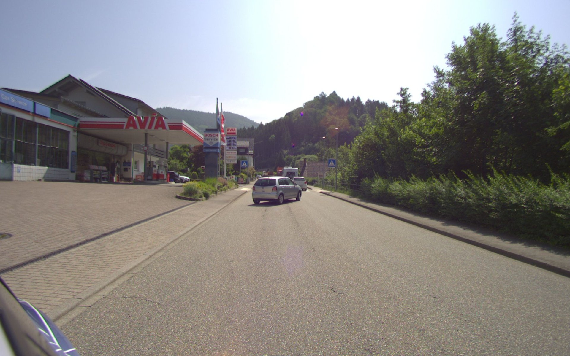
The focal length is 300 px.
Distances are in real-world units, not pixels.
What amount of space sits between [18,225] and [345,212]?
978 centimetres

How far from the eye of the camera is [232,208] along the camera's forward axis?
1276 cm

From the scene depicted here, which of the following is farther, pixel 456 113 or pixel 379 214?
pixel 456 113

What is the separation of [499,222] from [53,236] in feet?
36.1

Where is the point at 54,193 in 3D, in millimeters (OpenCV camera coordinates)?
(-9021, 626, 11794)

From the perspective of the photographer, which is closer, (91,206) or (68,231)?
(68,231)

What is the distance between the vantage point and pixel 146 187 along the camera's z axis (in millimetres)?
16668

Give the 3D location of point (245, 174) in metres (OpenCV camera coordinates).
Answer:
(-6.79, -0.42, 57.05)

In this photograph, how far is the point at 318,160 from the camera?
63.0 meters

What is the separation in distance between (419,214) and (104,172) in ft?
84.8

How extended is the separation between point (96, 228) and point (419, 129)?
16356 millimetres

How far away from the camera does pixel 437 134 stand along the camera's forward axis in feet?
51.9

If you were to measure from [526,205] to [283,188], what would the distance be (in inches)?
402

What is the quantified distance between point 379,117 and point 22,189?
887 inches

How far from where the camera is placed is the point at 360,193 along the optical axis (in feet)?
70.4

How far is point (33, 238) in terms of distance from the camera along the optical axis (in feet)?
18.8

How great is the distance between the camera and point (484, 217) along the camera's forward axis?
347 inches

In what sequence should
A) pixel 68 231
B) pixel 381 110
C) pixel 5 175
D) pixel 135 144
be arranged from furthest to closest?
pixel 135 144 → pixel 381 110 → pixel 5 175 → pixel 68 231

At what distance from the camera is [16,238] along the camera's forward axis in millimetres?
5618

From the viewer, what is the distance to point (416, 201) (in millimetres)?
13032

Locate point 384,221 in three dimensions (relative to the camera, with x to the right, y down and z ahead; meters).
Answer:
(3.40, 1.42, 9.69)

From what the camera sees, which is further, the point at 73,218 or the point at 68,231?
the point at 73,218

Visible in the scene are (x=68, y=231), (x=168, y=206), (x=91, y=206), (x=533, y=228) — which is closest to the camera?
(x=68, y=231)
